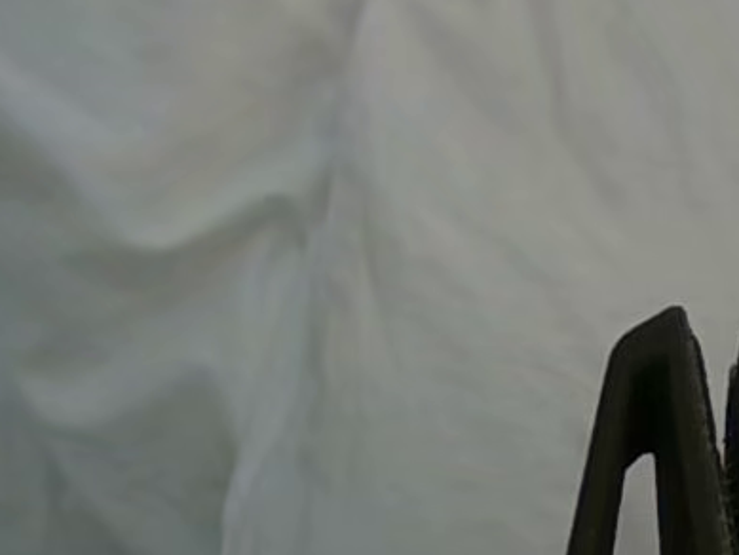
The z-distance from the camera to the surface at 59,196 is 0.536 m.
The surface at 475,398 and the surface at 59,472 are 0.221 m apart.
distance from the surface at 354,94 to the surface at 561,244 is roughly 0.113 m
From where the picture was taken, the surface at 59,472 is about 0.583 m away.
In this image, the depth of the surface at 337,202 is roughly 0.506 m.
